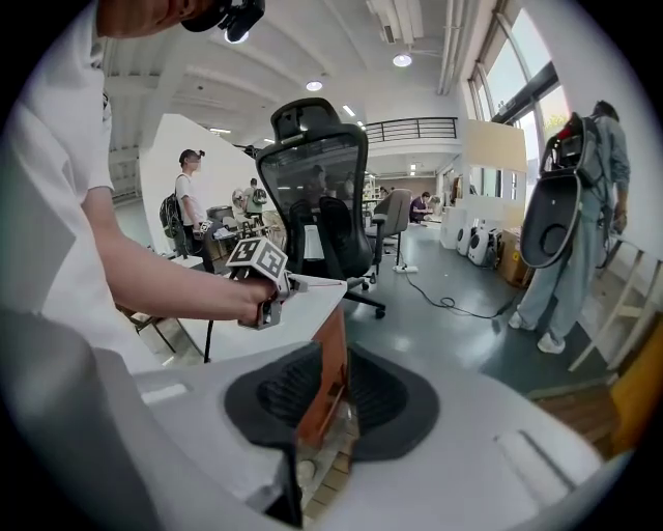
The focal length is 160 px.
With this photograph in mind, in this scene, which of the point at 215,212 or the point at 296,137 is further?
the point at 215,212

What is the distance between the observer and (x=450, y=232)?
2016 mm

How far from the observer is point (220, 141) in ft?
9.864

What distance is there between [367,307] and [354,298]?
153 mm

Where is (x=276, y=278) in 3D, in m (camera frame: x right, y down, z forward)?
(-0.104, 0.026, 0.276)

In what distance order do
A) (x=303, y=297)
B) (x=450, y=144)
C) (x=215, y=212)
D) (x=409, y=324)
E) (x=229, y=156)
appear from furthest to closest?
(x=450, y=144), (x=229, y=156), (x=215, y=212), (x=409, y=324), (x=303, y=297)

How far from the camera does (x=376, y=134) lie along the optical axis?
4.520 m

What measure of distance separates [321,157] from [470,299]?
1452mm

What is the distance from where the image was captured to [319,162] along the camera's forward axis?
561mm

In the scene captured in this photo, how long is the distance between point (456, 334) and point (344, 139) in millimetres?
1177

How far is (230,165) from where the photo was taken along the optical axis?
11.217 feet

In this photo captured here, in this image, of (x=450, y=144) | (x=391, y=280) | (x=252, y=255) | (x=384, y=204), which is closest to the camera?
(x=252, y=255)

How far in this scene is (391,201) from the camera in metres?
1.200

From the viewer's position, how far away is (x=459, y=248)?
1.840 m

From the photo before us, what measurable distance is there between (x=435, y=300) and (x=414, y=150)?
562.6 centimetres

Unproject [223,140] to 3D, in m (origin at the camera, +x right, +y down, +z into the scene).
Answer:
(-3.023, -3.416, 3.097)

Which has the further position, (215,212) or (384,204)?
(215,212)

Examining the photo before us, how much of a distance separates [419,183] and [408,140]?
1655mm

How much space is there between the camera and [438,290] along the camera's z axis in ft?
3.944

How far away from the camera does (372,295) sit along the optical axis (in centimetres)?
124.7

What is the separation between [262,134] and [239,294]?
7639 mm

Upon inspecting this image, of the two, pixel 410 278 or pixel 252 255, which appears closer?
pixel 252 255

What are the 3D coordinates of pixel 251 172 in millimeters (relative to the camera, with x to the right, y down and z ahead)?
(-2545, -2857, 4137)
